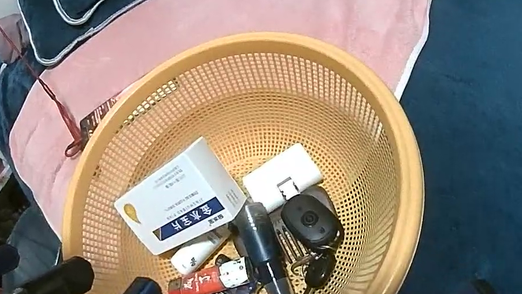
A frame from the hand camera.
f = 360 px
1. The box located at (190, 196) or the fob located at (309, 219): which is more compact in the real world?
fob
2. Which direction, right or left, would a robot push the box located at (190, 196) to get it to the fob?
right
